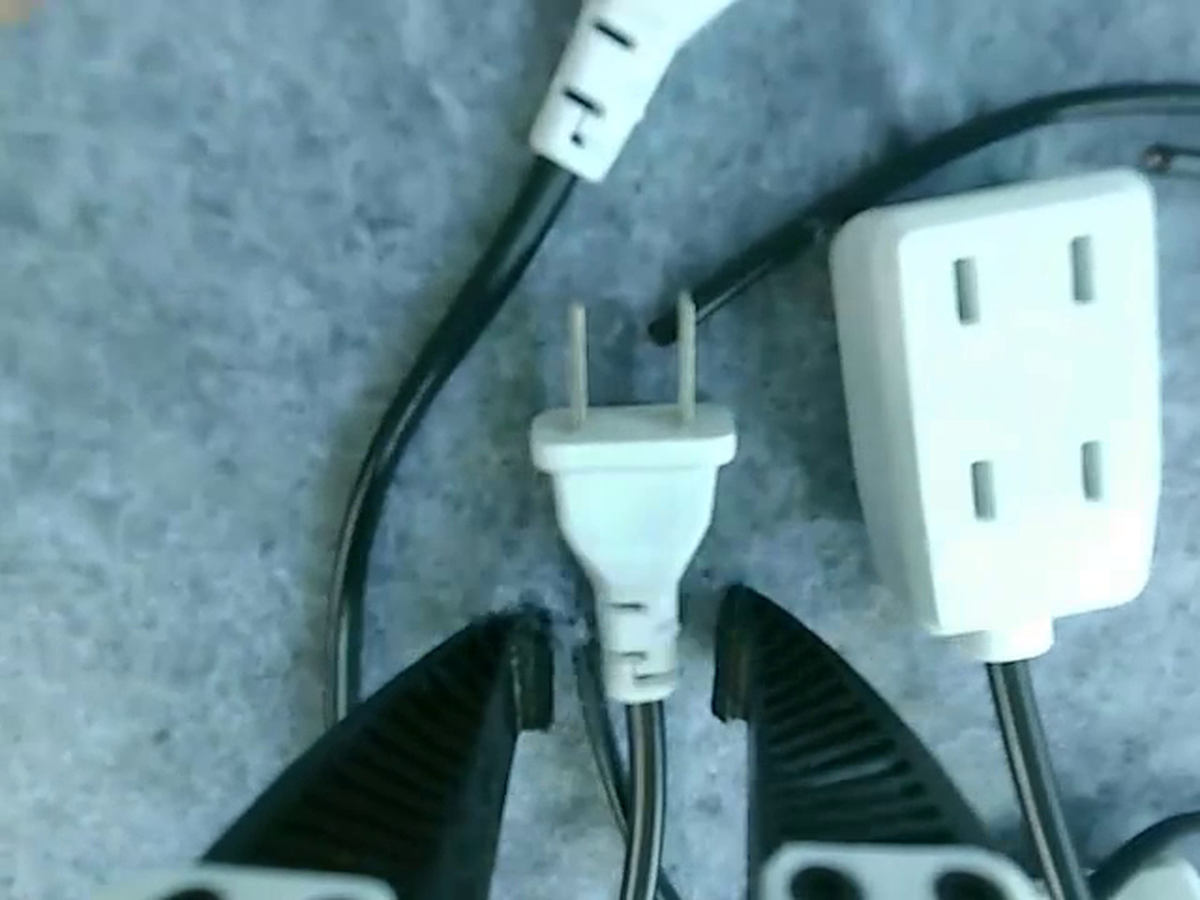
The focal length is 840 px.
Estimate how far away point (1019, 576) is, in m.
0.097
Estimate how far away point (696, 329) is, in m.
0.103
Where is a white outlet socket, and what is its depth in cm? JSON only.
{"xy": [992, 415], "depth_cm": 9.0}
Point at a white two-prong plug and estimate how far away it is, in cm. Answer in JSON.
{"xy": [634, 488], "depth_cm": 10.0}
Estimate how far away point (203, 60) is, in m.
0.090
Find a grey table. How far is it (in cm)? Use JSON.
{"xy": [186, 375], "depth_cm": 10.2}
